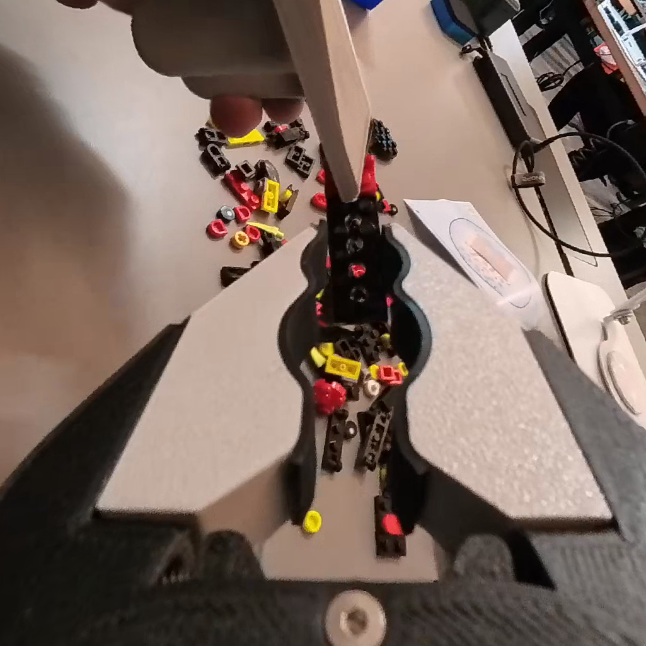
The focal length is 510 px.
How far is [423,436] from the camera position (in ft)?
0.246

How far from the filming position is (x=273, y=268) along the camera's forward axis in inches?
4.37

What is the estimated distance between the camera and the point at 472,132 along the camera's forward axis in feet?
1.617

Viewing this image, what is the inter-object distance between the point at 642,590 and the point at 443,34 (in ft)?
2.018

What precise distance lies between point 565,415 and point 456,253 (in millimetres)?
278

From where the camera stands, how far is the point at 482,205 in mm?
441

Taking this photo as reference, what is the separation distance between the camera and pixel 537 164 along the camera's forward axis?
591 millimetres

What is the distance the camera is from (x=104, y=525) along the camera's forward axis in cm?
6.8

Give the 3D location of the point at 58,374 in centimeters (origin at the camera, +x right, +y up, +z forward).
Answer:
(-8.6, -1.5, 17.5)

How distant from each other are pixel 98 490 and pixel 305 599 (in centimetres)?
3.2

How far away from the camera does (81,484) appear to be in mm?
71

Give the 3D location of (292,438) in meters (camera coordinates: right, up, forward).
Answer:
(-0.004, -0.016, 0.075)

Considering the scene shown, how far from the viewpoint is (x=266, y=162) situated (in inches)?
10.34

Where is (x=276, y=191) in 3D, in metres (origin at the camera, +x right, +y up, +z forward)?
(-0.023, 0.070, 0.259)

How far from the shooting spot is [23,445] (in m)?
0.163
